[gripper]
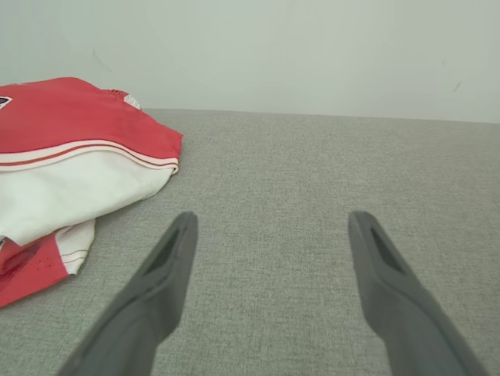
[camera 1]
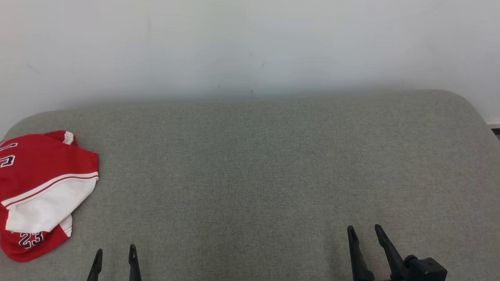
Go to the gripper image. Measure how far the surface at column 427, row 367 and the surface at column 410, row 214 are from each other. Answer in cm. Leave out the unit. 22
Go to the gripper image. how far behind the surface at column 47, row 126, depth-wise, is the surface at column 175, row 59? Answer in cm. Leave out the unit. 31
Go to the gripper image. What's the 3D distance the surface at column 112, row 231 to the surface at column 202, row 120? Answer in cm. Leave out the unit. 21
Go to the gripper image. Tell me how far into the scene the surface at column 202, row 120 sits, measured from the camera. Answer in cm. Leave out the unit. 44
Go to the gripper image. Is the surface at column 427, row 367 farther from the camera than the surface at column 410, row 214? no
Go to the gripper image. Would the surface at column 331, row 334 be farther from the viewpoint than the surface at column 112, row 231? no
